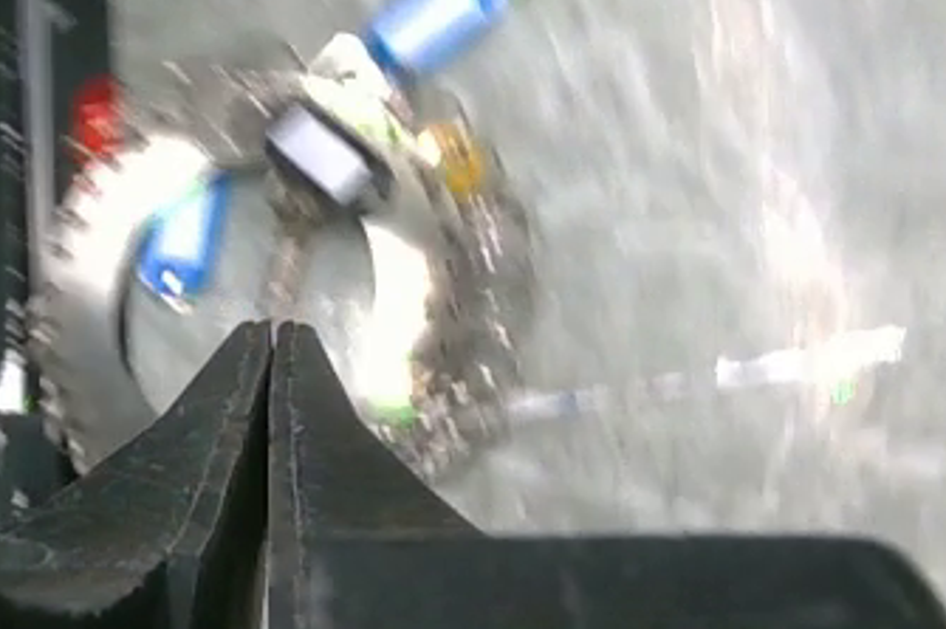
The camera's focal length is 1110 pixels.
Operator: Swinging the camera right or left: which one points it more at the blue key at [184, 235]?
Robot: Left.
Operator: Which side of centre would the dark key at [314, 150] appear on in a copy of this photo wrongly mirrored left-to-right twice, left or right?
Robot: Left.
